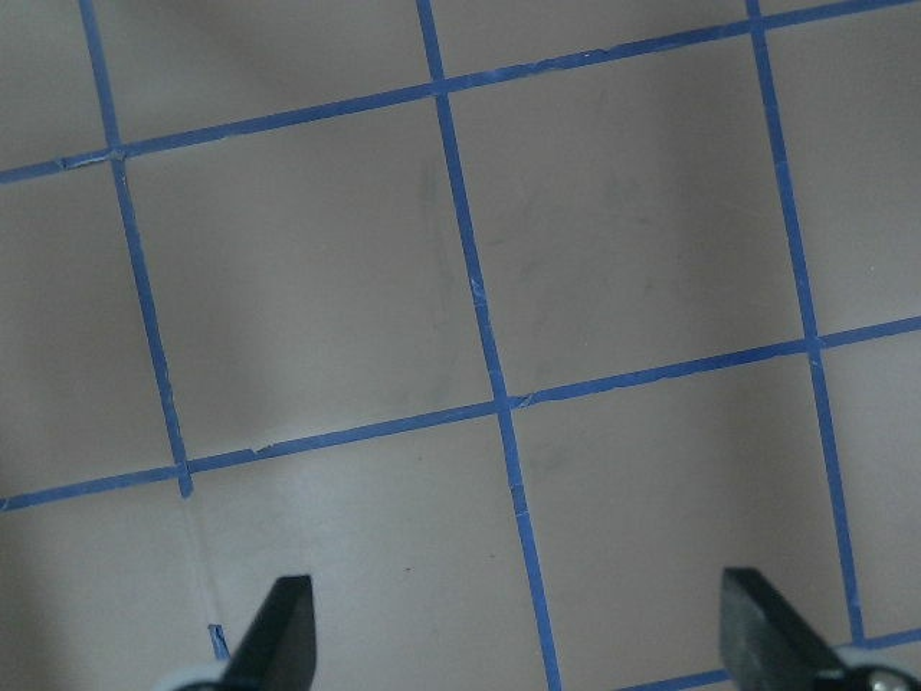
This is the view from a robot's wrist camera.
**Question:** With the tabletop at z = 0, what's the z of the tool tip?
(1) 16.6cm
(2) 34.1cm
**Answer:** (2)

